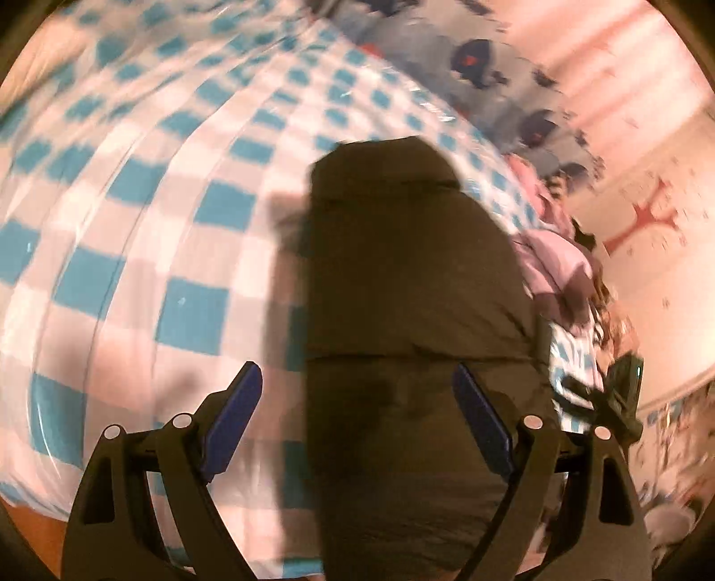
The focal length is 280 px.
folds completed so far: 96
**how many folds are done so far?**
96 folds have been completed so far.

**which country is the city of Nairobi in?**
Nairobi is in Kenya.

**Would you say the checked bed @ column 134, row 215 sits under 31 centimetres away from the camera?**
yep

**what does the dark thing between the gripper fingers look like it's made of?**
It looks like soft, dark fabric.

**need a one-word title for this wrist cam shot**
Laundry

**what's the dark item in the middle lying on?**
A checked bedsheet

